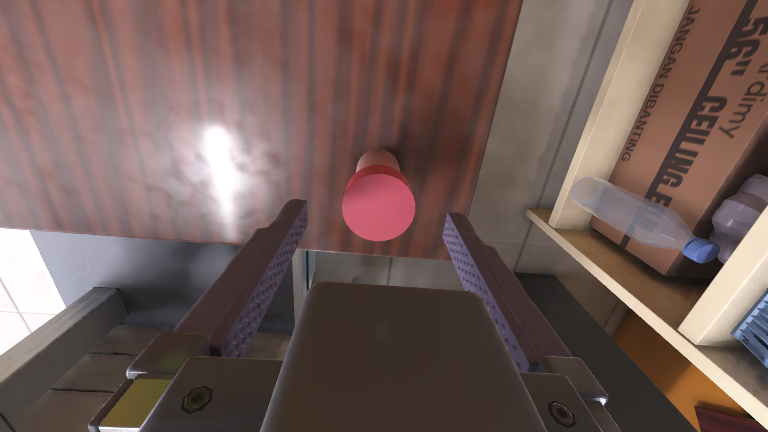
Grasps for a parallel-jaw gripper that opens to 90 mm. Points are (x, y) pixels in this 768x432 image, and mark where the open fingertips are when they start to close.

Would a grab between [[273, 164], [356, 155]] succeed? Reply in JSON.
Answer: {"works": false, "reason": "finger_hits_object"}

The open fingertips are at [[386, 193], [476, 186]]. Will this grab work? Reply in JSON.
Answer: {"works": false, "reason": "finger_hits_object"}

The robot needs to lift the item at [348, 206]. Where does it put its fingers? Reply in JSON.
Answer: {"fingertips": [[332, 192], [423, 191]]}

